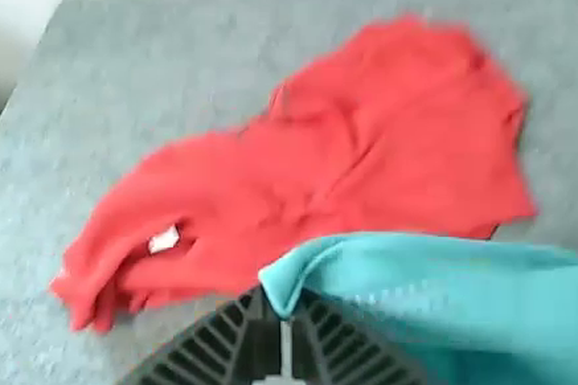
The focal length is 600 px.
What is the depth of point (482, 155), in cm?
35.4
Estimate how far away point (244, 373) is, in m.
0.110
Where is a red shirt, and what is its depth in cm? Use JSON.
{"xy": [335, 181], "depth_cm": 36.4}
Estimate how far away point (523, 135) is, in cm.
37.4
